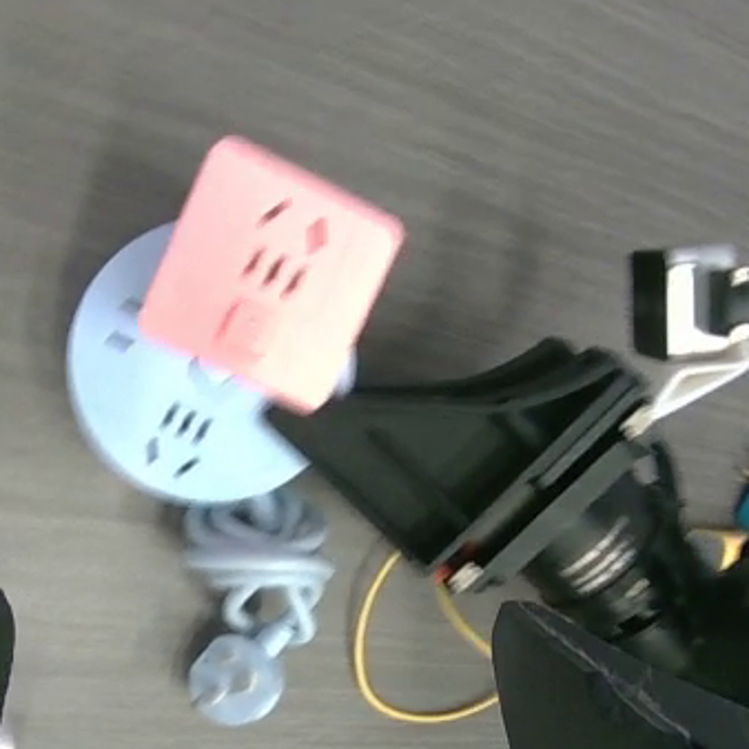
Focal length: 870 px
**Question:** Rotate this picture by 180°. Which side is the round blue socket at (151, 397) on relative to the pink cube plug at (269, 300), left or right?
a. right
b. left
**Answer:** a.

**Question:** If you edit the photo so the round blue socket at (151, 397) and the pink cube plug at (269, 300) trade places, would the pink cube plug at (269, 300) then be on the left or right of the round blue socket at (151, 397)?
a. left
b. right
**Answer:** a.

